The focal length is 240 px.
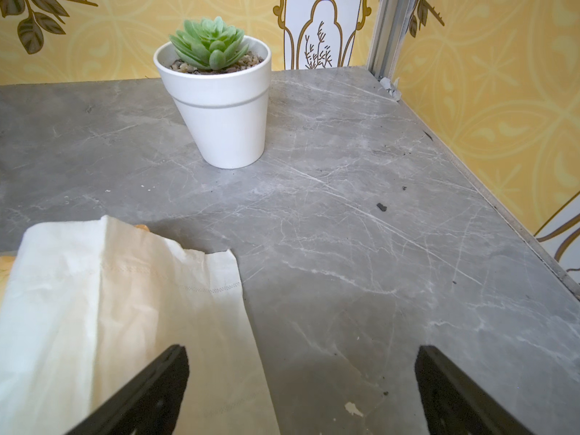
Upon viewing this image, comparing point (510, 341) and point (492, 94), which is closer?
point (510, 341)

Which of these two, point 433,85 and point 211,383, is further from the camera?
point 433,85

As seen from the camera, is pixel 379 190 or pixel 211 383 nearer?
pixel 211 383

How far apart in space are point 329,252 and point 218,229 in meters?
0.094

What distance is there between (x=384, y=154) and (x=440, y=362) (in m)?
0.235

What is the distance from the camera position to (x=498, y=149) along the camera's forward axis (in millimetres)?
281

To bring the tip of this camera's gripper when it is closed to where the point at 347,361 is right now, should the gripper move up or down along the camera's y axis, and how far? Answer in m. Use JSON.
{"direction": "down", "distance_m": 0.031}

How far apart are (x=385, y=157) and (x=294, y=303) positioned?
0.191 metres

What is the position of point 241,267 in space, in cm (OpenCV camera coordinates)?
(-3.6, 3.5, 18.5)

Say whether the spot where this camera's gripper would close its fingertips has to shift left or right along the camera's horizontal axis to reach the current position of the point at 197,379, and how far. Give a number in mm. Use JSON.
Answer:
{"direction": "left", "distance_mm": 56}

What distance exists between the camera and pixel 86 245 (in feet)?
0.398

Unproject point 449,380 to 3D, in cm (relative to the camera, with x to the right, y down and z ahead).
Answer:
(5.0, 4.7, 7.4)

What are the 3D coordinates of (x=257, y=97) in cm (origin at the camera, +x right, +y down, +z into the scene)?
(-2.6, -9.2, 20.4)

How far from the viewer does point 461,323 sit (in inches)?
6.41

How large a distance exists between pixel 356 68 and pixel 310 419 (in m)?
0.473

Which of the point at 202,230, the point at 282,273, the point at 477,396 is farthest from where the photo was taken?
the point at 202,230

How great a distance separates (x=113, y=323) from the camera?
106 mm

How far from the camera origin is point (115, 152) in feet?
0.870

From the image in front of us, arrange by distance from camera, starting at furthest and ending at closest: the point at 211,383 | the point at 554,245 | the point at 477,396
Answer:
the point at 554,245, the point at 211,383, the point at 477,396

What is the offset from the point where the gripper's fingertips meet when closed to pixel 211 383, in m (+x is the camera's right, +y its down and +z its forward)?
(-0.048, 0.037, 0.044)

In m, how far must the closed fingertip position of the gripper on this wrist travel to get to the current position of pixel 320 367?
0.061

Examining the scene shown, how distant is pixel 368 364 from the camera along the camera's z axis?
0.146 metres

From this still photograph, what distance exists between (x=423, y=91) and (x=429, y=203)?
9.52 inches

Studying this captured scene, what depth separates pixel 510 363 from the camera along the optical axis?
0.486 feet

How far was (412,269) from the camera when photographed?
18.7 cm

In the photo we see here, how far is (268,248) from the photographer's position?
19.6cm

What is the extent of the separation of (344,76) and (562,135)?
28.9cm
